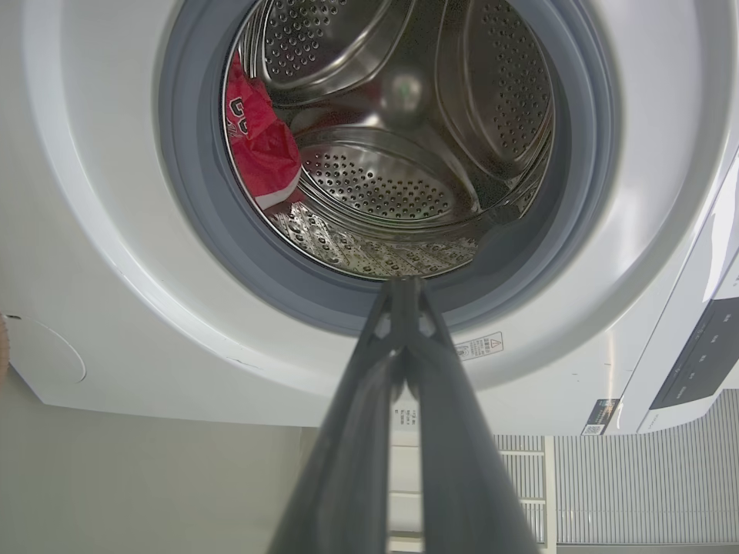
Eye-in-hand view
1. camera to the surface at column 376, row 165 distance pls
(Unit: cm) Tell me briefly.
Estimated at 68.8 cm.
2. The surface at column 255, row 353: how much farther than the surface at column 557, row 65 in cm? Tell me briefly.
Roughly 19.0 cm farther from the camera.
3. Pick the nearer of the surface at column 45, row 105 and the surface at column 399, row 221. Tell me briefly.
Pretty sure it's the surface at column 45, row 105.
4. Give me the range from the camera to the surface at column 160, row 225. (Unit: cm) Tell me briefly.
35.2 cm from the camera.
